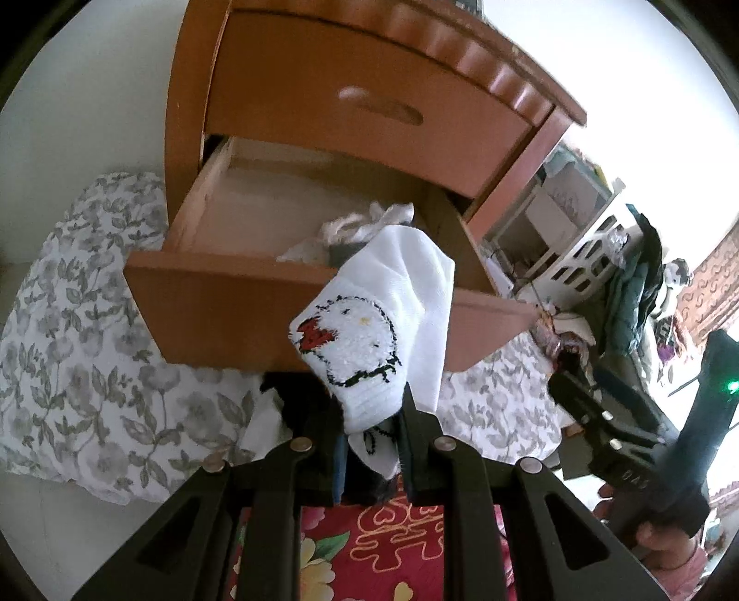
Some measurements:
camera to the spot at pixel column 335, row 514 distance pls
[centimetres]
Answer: 20.5 cm
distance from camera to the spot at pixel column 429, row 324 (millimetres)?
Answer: 134 mm
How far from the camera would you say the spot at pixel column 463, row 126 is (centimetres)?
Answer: 27.0 cm
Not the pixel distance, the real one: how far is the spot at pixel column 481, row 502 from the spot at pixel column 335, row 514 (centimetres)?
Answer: 20.6 cm
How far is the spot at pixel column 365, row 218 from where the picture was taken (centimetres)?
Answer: 31.3 cm
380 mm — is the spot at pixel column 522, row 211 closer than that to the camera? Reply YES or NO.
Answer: NO
